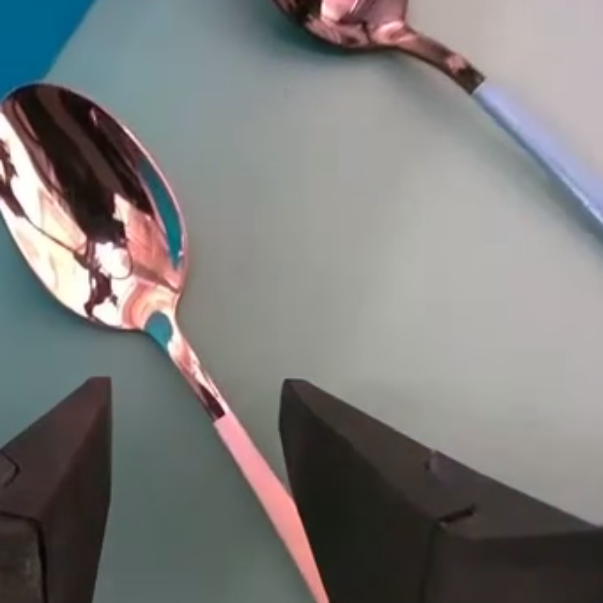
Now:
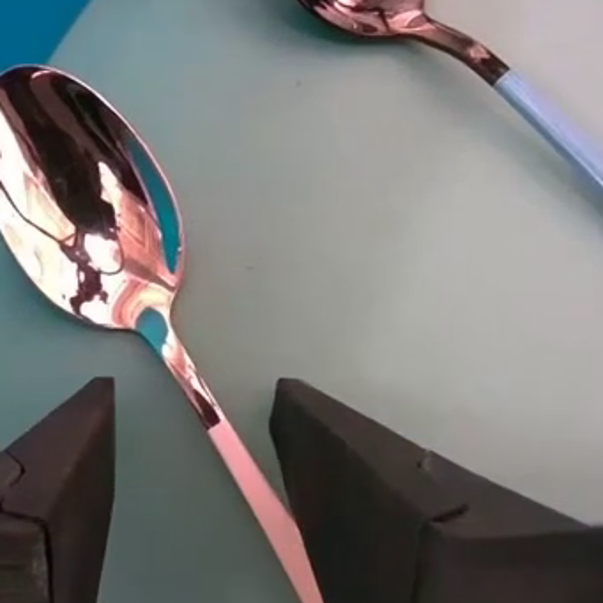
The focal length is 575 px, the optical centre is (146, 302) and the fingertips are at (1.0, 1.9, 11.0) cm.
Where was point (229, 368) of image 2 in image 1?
[233, 365]
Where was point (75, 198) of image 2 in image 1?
[86, 209]
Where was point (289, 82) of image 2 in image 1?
[279, 90]
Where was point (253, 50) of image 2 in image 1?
[243, 59]
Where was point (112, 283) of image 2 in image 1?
[121, 287]
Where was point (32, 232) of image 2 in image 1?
[47, 243]
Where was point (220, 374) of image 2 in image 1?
[224, 370]
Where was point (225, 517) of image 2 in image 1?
[230, 501]
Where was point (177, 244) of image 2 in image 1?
[180, 249]
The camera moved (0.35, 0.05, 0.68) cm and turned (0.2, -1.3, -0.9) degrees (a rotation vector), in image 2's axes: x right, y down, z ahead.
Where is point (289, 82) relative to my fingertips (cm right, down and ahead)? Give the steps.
Match in image 1: (279, 90)
Lens distortion: small, but the point shifts too little to triangulate reliably
Estimated depth ≈ 12.4 cm
Right of the camera = (x - centre x) × depth / focal length = (289 - 146) × 12.4 / 575 = 3.1 cm
Down from the camera = (y - centre y) × depth / focal length = (82 - 302) × 12.4 / 575 = -4.7 cm
Offset = (right, down, depth) - fingertips = (3.1, -4.7, 12.4) - (1.0, 1.9, 11.0) = (2.1, -6.6, 1.4) cm
Is that point where the fingertips would close? no
